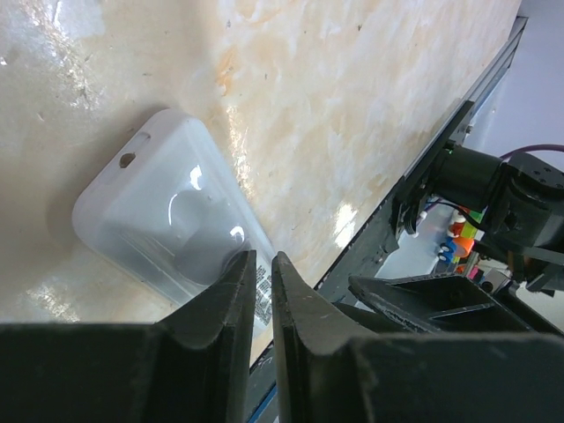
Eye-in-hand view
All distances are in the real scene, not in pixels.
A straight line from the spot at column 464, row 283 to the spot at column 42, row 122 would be 20.2 centimetres long.
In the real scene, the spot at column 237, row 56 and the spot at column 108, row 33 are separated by 5.0 centimetres, point to point.
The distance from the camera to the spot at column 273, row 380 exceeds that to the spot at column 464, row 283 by 11.0 centimetres.
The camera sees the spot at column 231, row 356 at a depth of 7.9 centimetres.
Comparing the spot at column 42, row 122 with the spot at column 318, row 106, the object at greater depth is the spot at column 318, row 106.
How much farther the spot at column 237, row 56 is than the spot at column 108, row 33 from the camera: 4.0 centimetres.
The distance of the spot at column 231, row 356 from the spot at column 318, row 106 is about 14.4 centimetres.
